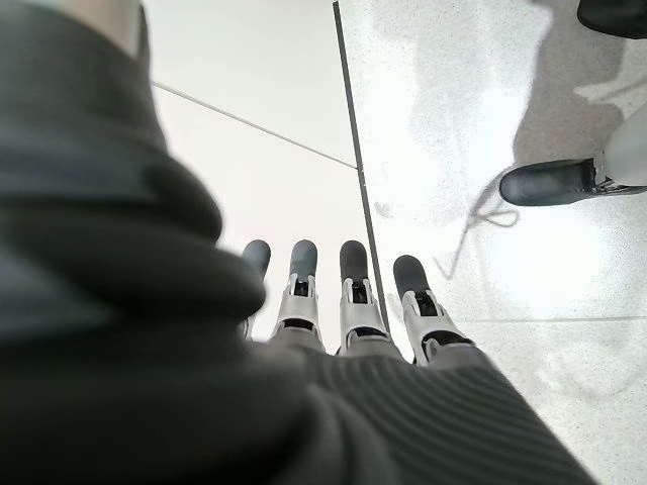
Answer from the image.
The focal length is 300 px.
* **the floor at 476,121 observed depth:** 0.537 m
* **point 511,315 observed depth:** 0.510 m
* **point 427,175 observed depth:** 0.580 m
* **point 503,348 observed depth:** 0.514 m
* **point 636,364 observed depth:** 0.425 m
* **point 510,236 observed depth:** 0.511 m
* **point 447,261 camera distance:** 0.562 m
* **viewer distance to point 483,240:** 0.532 m
